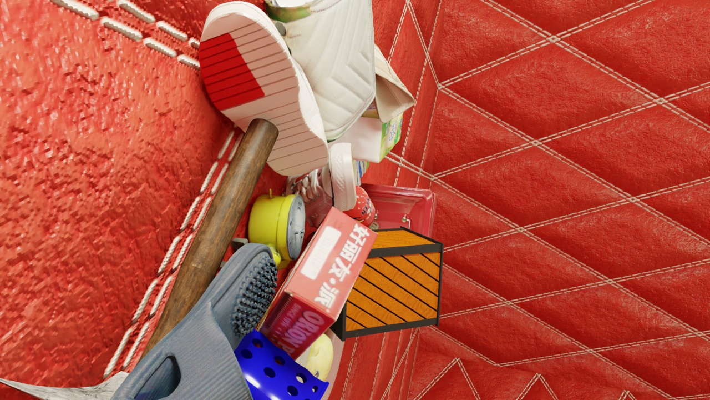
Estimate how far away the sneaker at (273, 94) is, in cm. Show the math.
Edge pixels: (214, 7), (314, 170)
Real size parallel to the image plane ≈ 20.6 cm
Size in pixels = √((314 − 214)² + (170 − 7)²) = 191 px
Focal length ≈ 510 px
Distance from the camera = focal length × real size ÷ size in pixels = 510 × 20.6 ÷ 191 = 55.0 cm
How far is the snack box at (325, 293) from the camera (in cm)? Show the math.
Edge pixels: (359, 222), (280, 348)
Real size parallel to the image plane ≈ 17.3 cm
Size in pixels = √((359 − 280)² + (348 − 222)²) = 149 px
Distance from the camera = focal length × real size ÷ size in pixels = 510 × 17.3 ÷ 149 = 59.2 cm
